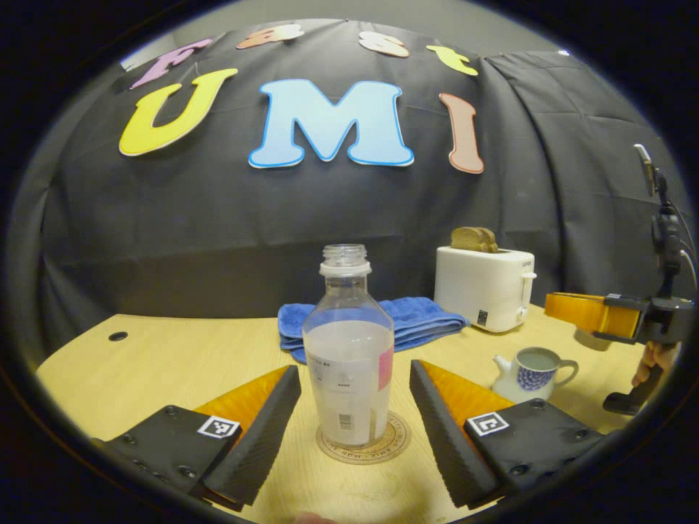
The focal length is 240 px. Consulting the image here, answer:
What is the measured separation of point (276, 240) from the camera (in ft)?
1.567

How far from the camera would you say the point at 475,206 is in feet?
1.740

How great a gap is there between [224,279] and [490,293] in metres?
0.559

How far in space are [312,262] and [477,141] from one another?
0.597 meters

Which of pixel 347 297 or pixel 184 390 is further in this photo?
pixel 184 390

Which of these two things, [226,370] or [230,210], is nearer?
[226,370]

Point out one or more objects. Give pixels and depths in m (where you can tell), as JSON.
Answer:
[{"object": "clear water bottle", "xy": [348, 349]}, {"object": "round coaster", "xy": [362, 445]}, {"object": "small white teapot", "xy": [532, 372]}, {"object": "folded blue towel", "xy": [424, 320]}, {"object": "white toaster", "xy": [485, 287], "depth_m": 0.396}, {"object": "wooden table", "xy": [173, 364], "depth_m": 0.278}]

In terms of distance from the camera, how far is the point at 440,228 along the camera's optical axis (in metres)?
0.539

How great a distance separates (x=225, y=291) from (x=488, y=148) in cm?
82.8

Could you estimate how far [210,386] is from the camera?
24.7 cm

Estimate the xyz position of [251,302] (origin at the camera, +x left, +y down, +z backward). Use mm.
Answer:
(225, 104, -493)

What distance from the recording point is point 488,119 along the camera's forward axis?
18.94 inches

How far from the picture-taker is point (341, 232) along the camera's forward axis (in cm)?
50.0

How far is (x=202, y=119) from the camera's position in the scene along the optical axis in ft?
1.287

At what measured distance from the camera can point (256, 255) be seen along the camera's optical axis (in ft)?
1.558

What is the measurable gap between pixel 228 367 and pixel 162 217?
1.366 feet

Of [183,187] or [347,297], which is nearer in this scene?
[347,297]

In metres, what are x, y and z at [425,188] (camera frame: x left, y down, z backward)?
(-0.184, -0.204, -0.517)
